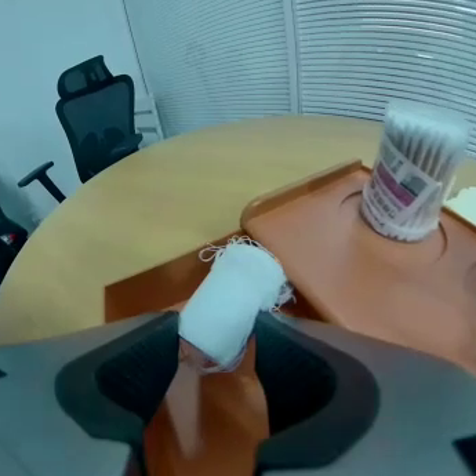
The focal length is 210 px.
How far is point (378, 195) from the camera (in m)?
0.12
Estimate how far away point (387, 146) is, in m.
0.10
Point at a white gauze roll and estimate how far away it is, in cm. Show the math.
Pixel: (244, 283)
Endpoints: (192, 344), (265, 250)
Size in pixels = √((265 − 192)² + (344 − 250)²) = 119 px
True size ≈ 6.0 cm
Distance = focal length × true size ÷ size in pixels = 210 × 6.0 ÷ 119 = 10.6 cm
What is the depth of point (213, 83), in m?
0.96
